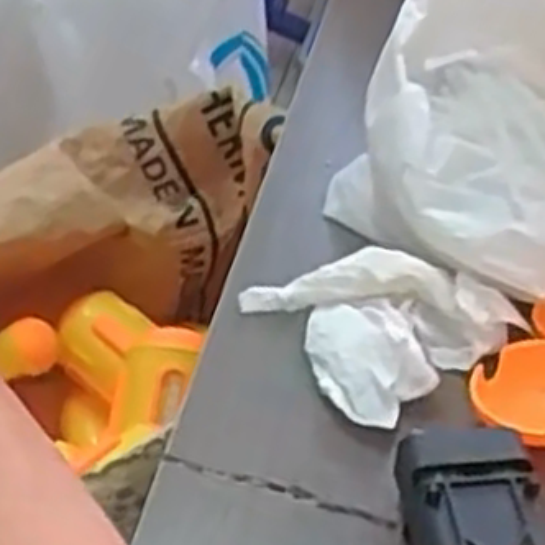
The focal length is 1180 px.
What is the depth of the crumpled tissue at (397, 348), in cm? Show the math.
Endpoints: (347, 419), (498, 290)
True size ≈ 6.2 cm
Size in pixels = √((498 - 347)² + (419 - 290)²) = 199 px
Depth = focal length × true size / size in pixels = 1180 × 6.2 / 199 = 36.8 cm
